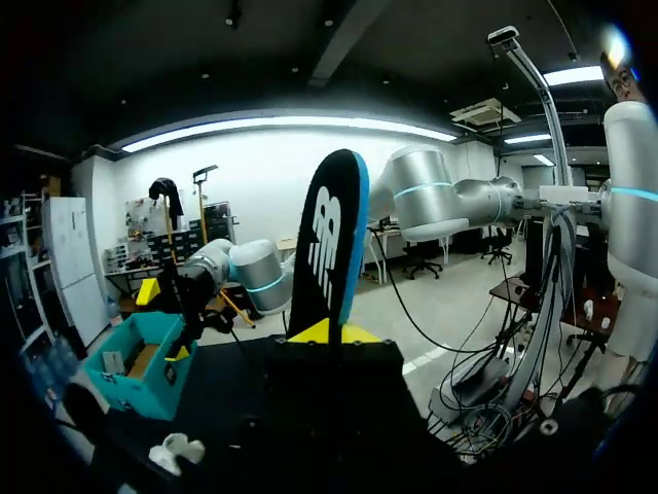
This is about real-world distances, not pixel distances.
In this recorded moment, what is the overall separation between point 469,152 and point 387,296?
3871mm

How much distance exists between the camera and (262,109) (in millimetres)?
2451

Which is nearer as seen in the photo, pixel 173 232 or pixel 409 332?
pixel 409 332

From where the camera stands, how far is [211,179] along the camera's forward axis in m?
2.665

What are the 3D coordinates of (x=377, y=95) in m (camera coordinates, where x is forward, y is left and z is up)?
(2.990, -0.692, 2.422)

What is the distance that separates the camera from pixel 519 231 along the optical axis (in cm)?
425.9

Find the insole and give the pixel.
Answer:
(332, 247)

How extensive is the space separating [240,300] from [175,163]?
226.8 cm

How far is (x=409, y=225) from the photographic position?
1.231 feet

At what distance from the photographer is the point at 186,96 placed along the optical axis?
2.027 m

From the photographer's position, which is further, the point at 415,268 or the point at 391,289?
the point at 415,268

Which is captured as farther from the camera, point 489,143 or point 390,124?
point 489,143

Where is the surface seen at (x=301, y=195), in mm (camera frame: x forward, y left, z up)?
(3141, 514, 669)

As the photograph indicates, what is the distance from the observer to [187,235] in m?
2.335

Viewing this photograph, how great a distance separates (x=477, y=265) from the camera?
314.0 cm

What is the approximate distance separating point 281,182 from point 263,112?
3.511ft

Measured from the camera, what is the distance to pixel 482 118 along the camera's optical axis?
104.45 inches

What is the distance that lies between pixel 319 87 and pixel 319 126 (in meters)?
0.656
